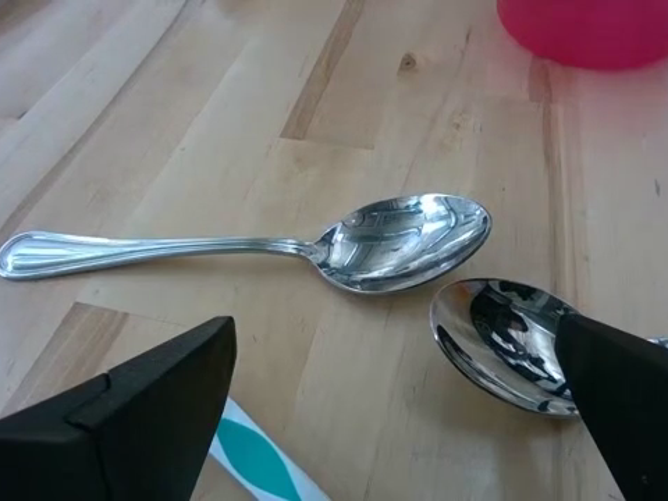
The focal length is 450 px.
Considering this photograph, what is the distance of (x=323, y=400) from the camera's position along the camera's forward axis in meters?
0.139

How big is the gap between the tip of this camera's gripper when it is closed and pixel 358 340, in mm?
42

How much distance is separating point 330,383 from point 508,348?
0.181 ft

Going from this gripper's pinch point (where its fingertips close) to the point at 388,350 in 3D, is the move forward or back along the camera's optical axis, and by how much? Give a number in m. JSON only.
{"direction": "forward", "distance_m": 0.038}

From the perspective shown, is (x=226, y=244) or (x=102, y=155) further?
(x=102, y=155)

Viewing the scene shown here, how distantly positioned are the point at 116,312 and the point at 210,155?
0.265 feet

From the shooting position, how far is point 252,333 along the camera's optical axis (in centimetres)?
15.4

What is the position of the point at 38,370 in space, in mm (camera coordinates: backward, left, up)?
(-152, 98, -40)

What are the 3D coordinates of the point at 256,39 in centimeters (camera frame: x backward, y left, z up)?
(-25.7, 4.3, 11.9)

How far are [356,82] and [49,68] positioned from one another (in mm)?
172

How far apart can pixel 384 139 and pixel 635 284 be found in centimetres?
11.5

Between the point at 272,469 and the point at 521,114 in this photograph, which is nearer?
the point at 272,469

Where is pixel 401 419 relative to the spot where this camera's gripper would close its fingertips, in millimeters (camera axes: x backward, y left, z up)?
(-25, -5, -31)

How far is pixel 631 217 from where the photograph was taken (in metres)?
0.168

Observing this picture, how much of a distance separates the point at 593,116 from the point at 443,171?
80 mm

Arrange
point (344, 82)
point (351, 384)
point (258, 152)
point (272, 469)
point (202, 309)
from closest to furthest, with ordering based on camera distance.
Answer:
point (272, 469)
point (351, 384)
point (202, 309)
point (258, 152)
point (344, 82)

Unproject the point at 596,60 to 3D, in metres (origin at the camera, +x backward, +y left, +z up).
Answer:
(-0.211, -0.127, 0.092)

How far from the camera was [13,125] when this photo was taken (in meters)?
0.229

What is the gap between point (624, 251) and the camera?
0.525 feet

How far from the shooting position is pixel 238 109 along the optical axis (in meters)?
0.223

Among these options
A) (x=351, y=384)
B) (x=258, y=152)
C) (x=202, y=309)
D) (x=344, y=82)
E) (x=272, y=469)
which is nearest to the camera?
(x=272, y=469)

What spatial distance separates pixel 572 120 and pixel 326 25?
0.146m

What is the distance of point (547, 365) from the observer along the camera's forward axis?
4.84 inches

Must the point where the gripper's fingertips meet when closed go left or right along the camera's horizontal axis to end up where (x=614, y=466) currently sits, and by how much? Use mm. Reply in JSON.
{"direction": "right", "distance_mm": 39}

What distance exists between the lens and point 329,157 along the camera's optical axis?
199 mm

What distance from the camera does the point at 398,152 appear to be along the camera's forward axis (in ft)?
0.649

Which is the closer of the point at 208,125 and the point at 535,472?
the point at 535,472
